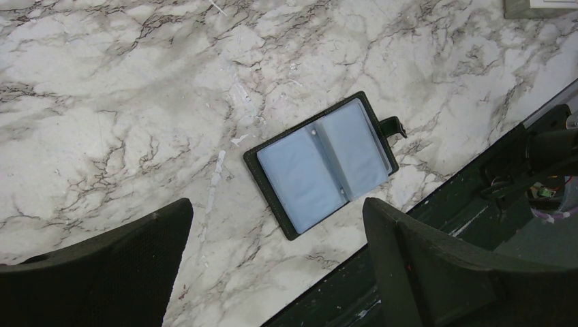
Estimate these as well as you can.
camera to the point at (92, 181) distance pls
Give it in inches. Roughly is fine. The depth is 10 in.
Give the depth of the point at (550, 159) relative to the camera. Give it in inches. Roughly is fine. Its depth is about 15 in.
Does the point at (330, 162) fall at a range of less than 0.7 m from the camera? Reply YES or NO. YES
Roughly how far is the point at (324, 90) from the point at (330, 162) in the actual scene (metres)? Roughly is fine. Estimated: 0.08 m.
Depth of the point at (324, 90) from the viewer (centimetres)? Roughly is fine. 32 cm or so.
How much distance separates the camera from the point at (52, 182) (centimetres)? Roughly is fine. It's 24 cm away.
